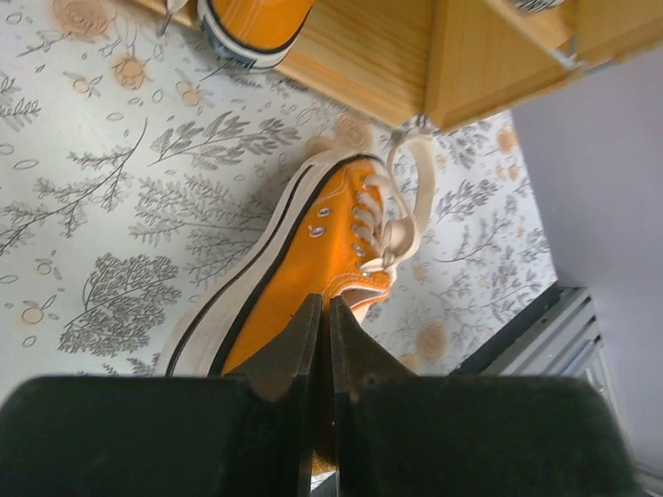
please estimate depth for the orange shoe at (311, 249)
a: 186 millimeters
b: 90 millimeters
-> a
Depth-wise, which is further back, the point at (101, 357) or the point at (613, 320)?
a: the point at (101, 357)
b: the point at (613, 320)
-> b
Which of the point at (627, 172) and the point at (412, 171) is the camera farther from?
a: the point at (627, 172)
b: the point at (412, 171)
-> a
